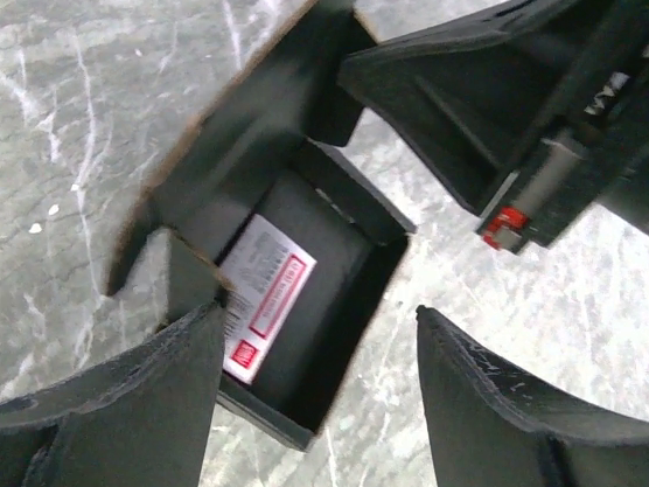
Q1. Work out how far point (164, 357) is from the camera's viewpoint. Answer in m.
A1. Around 0.101 m

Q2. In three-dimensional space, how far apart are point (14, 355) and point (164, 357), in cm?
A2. Around 14.2 cm

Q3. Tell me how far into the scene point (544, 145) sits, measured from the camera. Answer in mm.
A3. Around 140 mm

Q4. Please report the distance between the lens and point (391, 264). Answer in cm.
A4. Around 27.9 cm

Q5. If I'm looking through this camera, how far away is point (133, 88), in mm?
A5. Around 246 mm

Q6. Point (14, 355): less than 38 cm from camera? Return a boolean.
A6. True

